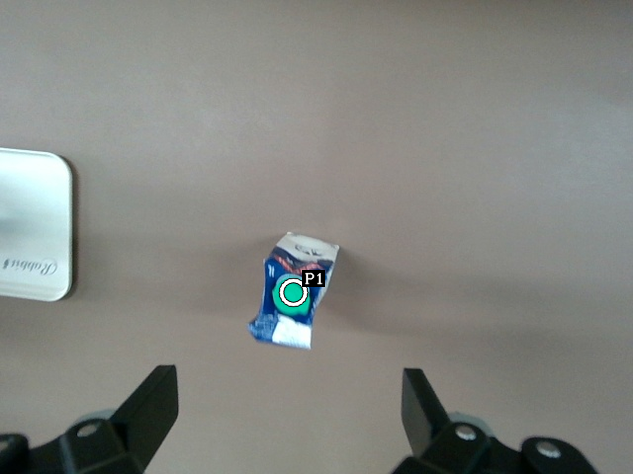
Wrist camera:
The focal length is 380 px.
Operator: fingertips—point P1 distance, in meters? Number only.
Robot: 0.171
